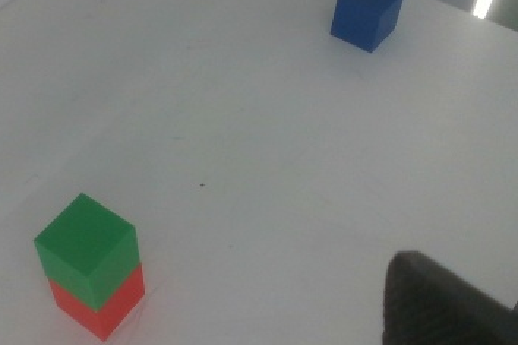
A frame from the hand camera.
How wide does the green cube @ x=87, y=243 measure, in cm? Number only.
6.6
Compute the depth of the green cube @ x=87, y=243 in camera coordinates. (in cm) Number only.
43.6
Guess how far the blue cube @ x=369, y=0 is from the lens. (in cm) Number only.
68.5
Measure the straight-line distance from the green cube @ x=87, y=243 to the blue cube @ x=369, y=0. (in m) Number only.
0.419
